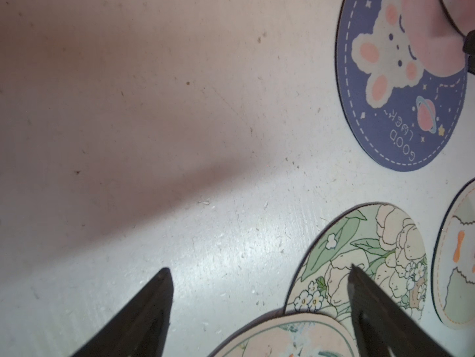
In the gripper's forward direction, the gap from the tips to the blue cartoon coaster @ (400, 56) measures 5.7 inches.
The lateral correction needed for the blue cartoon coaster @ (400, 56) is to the right.
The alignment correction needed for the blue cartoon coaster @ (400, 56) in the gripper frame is 4.9 inches to the right and 2.9 inches up.
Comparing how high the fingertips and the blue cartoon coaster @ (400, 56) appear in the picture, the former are lower.
